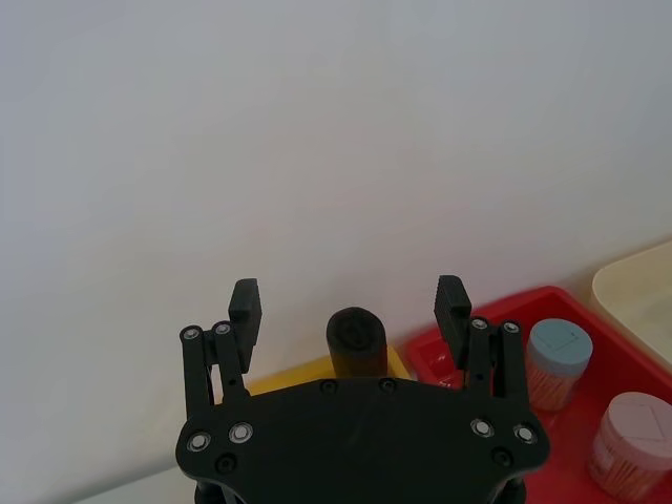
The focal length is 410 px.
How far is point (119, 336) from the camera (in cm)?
30.7
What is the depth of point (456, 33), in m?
0.265
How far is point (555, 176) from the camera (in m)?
0.363
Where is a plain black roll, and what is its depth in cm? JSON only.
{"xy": [356, 335], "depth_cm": 29.7}
